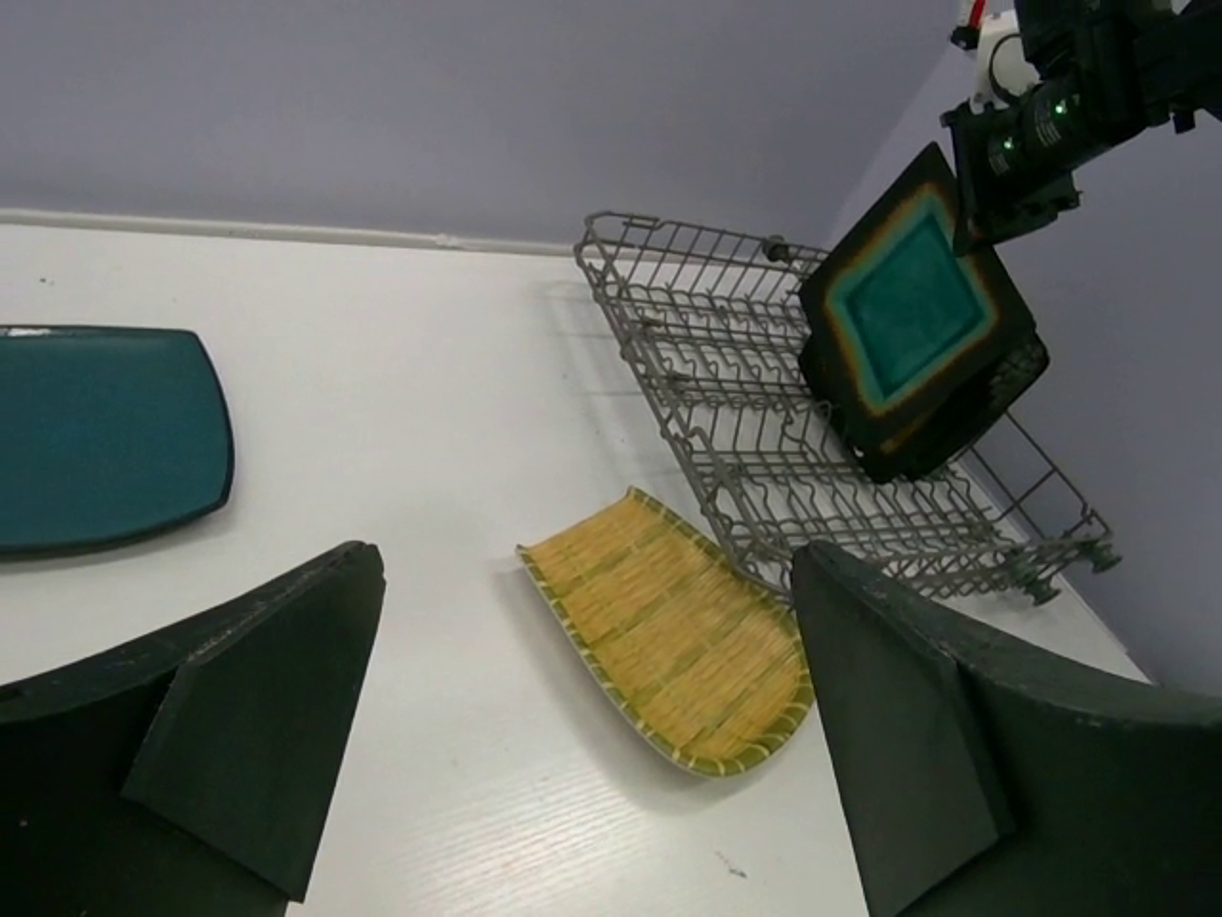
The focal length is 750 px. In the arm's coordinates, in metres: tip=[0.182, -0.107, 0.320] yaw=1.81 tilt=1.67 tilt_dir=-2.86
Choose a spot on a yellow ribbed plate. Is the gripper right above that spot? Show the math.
Yellow ribbed plate: pixel (690, 648)
Going straight down, the gripper lands: below the picture
Error right in the picture ≈ 0.177 m
Error up in the picture ≈ 0.196 m
Picture right, in the arm's axes = (cos(yaw), sin(yaw)) = (cos(1.81), sin(1.81)) = (-0.237, 0.972)
Picture up, in the arm's axes = (-sin(yaw), cos(yaw)) = (-0.972, -0.237)
Move = error right × picture right + error up × picture up = 0.177 × (-0.237, 0.972) + 0.196 × (-0.972, -0.237) = (-0.232, 0.126) m
Goal = tip + move = (0.182, -0.107) + (-0.232, 0.126) = (-0.050, 0.019) m
Distance to move = √((-0.232)² + 0.126²) = 0.264 m
Lined up (within 0.02 m)? 0.264 ≥ 0.02, so no
